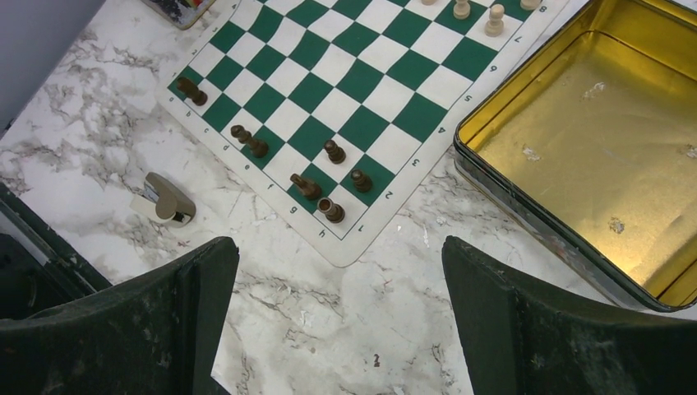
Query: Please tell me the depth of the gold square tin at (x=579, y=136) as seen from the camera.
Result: 0.28 m
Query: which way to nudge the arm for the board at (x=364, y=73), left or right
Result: right
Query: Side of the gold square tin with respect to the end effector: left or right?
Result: right
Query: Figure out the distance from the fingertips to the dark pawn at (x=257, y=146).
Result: 0.23 m
